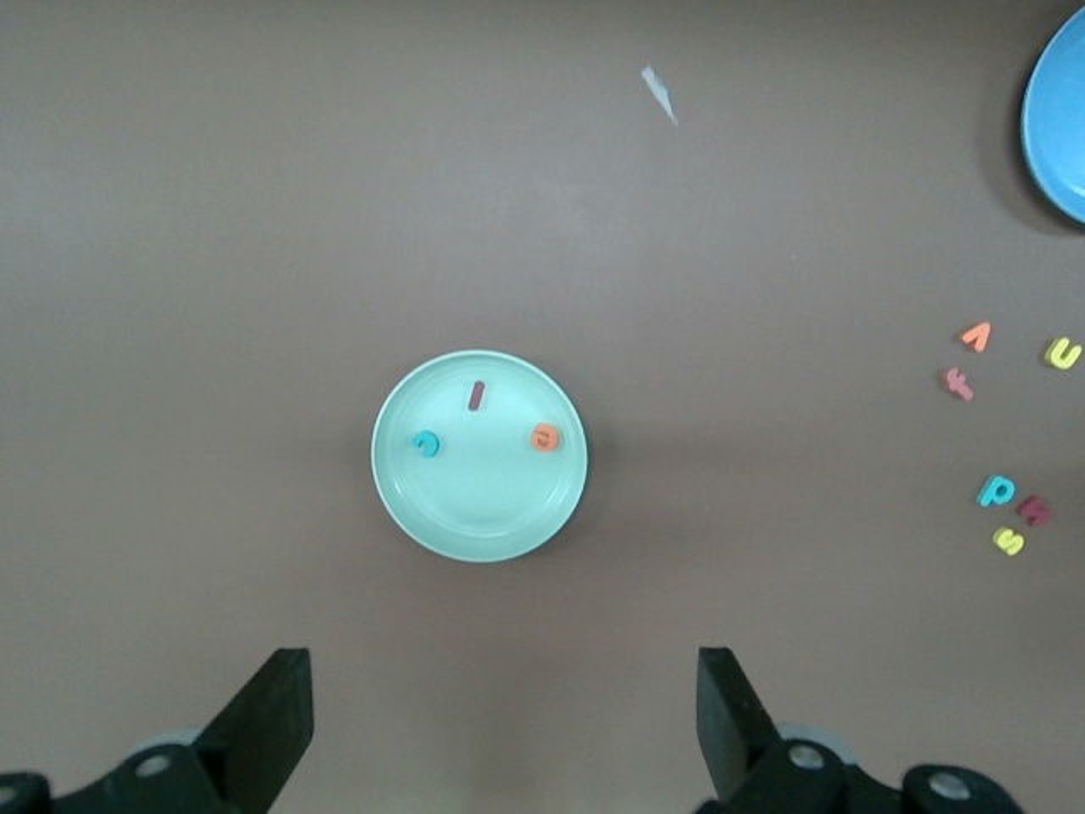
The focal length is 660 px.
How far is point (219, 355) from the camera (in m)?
0.611
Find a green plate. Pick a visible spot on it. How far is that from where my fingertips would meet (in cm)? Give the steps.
Where the fingertips would meet: at (506, 663), depth ≈ 16.4 cm
Green plate: at (490, 509), depth ≈ 62.6 cm
Ahead = object depth − fingertip depth = 62.6 − 16.4 = 46.2 cm
Right of the fingertips ≈ -4.4 cm
Down from the fingertips ≈ 2.8 cm
Straight-line distance = √(ahead² + right² + down²) = √(46.2² + (-4.4)² + 2.8²) = 46.5 cm
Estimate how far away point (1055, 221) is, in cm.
57.6
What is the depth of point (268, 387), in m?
0.616
